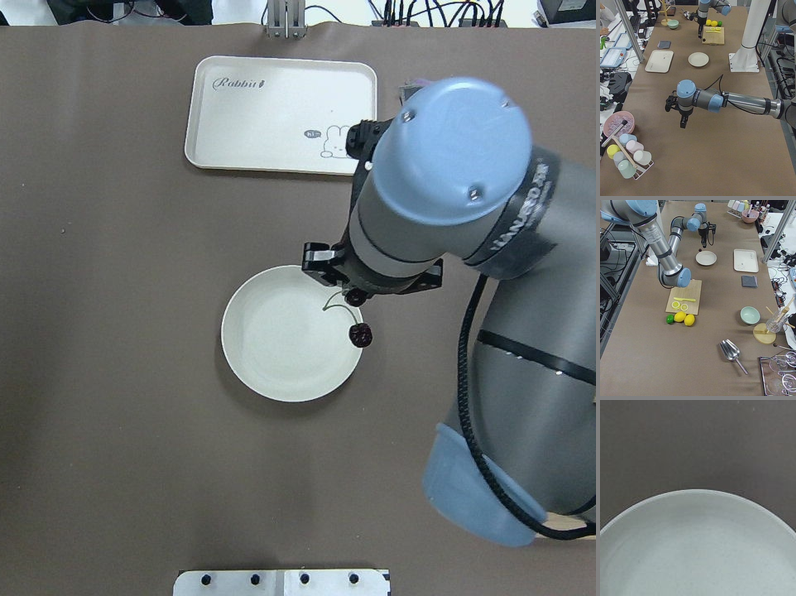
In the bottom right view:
- What's the range from the camera to pixel 773,494?
- 35.3 centimeters.
- Looking at this photo, what's the depth of pixel 693,559?
- 35.1 centimeters.
- Find the depth of pixel 668,453.
- 37.2 centimeters.
- For this image, determine the depth of pixel 669,545.
- 35.5 centimeters.
